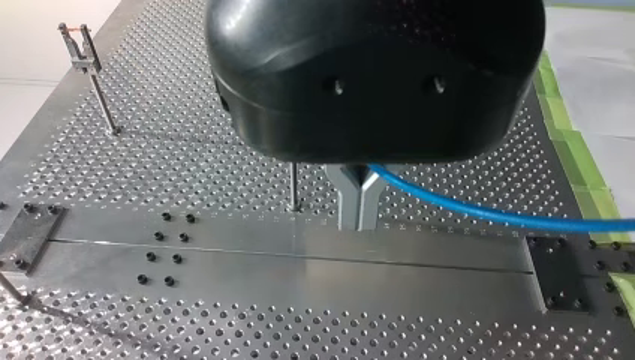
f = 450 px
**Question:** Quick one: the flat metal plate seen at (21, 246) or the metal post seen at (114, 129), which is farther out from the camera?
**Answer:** metal post

